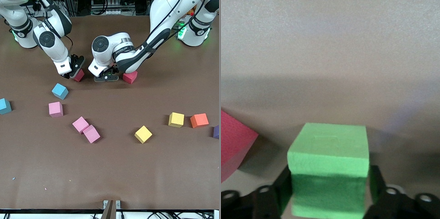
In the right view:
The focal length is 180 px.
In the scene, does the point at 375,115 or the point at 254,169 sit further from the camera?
the point at 254,169

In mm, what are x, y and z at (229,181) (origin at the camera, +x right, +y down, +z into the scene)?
(-120, 86, 218)

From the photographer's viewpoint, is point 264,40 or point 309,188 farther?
point 264,40

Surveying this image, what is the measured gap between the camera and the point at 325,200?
139 mm

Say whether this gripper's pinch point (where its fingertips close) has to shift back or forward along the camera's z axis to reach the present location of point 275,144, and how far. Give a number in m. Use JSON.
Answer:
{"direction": "forward", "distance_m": 0.030}

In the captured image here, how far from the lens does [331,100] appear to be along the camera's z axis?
0.558 ft

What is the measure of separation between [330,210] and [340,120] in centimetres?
7.8

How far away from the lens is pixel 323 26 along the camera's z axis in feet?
0.494

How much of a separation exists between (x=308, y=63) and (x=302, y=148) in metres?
0.076

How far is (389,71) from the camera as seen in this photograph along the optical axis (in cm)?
15.4

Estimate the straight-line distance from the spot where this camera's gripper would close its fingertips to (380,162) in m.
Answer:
0.055

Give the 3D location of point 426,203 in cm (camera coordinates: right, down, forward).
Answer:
(5.4, 5.3, 9.4)

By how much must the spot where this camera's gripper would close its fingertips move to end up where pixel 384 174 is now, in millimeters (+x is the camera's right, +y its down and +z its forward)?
(57, 6, 23)

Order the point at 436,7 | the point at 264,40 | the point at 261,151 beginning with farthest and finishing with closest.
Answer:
the point at 261,151, the point at 264,40, the point at 436,7

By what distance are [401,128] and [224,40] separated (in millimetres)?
184

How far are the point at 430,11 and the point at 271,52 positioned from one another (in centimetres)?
13.8

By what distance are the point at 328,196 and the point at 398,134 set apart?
0.289 ft

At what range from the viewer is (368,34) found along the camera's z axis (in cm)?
14.7

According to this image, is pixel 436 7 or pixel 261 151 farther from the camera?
pixel 261 151

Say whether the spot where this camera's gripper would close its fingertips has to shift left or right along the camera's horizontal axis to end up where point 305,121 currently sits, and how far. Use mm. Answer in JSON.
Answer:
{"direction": "left", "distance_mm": 27}

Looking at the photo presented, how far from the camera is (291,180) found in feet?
0.469

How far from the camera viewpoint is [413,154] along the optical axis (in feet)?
0.574

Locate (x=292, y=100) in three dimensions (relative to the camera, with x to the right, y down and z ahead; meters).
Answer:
(-0.036, -0.009, 0.176)

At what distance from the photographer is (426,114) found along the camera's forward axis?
16.1 cm

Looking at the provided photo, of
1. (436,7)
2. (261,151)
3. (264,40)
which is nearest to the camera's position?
(436,7)

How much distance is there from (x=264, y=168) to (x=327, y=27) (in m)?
0.164

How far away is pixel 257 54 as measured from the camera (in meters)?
0.167
